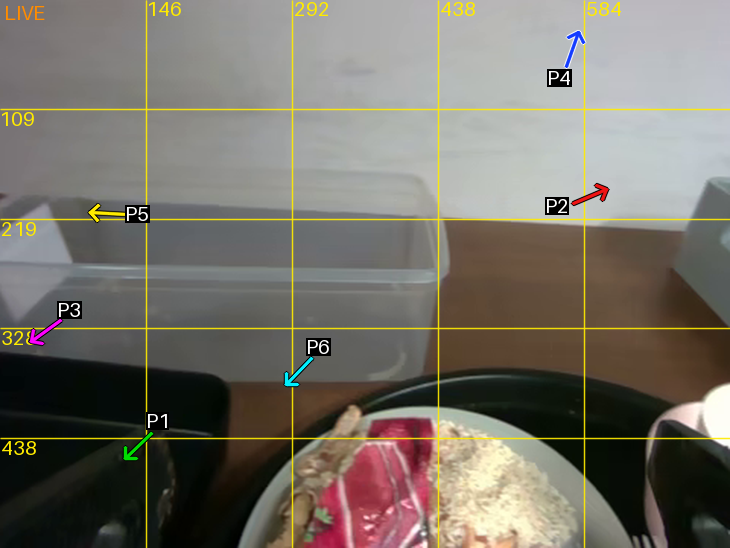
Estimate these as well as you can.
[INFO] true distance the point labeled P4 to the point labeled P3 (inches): 22
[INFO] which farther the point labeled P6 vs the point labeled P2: point labeled P2
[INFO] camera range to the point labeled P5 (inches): 19
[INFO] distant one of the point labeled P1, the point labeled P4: point labeled P4
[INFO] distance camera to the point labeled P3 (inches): 14
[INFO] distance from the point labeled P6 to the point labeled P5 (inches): 10
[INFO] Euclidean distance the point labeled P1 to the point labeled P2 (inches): 24
